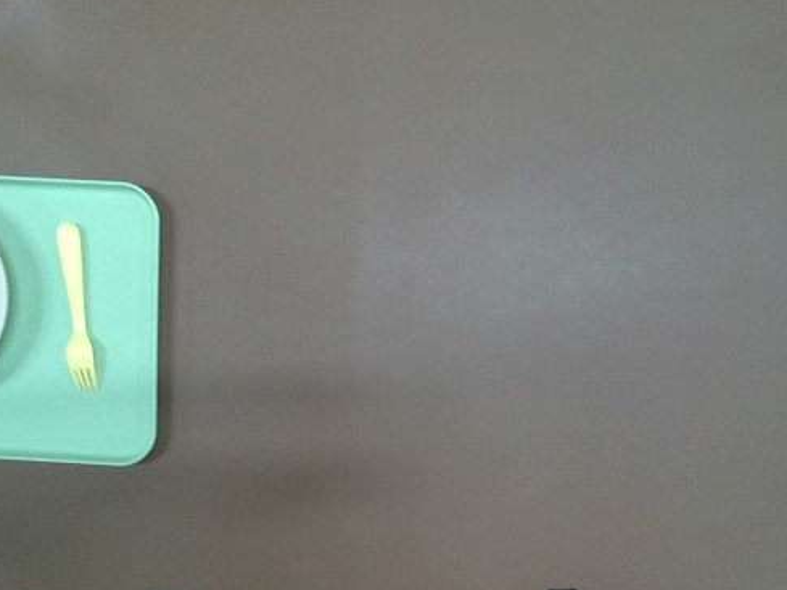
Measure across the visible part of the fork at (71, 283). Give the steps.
Real size ≈ 15.6 cm
Edge pixels: (65, 224), (84, 390)
Size in pixels = √((84 − 65)² + (390 − 224)²) = 167 px
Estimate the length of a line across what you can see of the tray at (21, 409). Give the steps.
Real size ≈ 26.6 cm
Edge pixels: (19, 459), (24, 179)
Size in pixels = √((24 − 19)² + (459 − 179)²) = 280 px
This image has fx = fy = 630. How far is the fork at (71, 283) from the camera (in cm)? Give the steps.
Distance from the camera = focal length × real size / size in pixels = 630 × 15.6 / 167 = 58.9 cm
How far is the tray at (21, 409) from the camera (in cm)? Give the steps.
Distance from the camera = focal length × real size / size in pixels = 630 × 26.6 / 280 = 59.9 cm
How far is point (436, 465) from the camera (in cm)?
59.8
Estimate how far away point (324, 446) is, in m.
0.598
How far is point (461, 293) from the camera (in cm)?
58.0
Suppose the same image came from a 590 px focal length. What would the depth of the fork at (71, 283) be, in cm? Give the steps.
Distance from the camera = focal length × real size / size in pixels = 590 × 15.6 / 167 = 55.1 cm
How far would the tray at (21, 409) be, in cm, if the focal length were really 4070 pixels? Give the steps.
Distance from the camera = focal length × real size / size in pixels = 4070 × 26.6 / 280 = 386.6 cm
